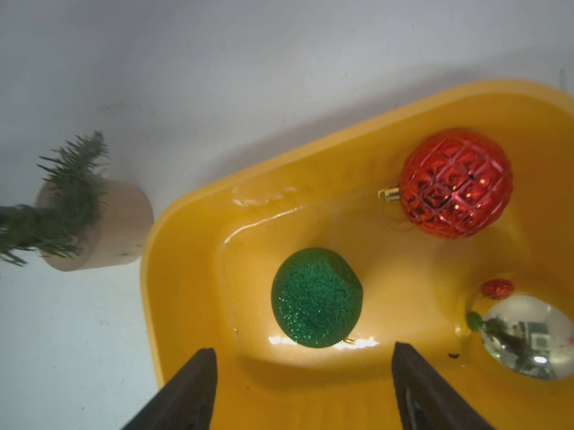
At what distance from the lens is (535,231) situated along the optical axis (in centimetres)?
14.7

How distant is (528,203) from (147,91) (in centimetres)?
31.4

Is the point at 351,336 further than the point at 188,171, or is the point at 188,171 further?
the point at 188,171

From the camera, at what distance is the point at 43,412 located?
24.0 centimetres

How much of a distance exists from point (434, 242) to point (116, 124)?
0.302 metres

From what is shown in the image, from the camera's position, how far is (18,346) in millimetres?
254

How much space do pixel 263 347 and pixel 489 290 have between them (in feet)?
0.515

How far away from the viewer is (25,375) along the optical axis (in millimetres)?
249

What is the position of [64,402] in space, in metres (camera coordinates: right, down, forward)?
(-0.227, 0.178, 0.235)

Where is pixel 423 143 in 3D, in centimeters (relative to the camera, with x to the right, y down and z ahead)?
(7.8, -3.8, 14.0)

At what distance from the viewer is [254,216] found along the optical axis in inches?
7.63

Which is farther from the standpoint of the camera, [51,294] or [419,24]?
[51,294]

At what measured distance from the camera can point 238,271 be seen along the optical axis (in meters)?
0.200

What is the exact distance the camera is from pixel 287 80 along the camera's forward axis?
8.03 inches

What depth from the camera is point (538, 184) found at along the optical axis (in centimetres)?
13.6

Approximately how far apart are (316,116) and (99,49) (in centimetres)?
24.5

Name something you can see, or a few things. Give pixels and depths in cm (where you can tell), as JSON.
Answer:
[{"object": "mirror-bright pale gold ball", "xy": [532, 335]}, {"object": "glittery green ball", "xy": [316, 298], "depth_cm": 14.2}, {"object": "faceted red ball", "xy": [455, 181], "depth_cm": 12.8}, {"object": "shallow yellow plastic tray", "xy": [184, 283], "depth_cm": 17.1}]
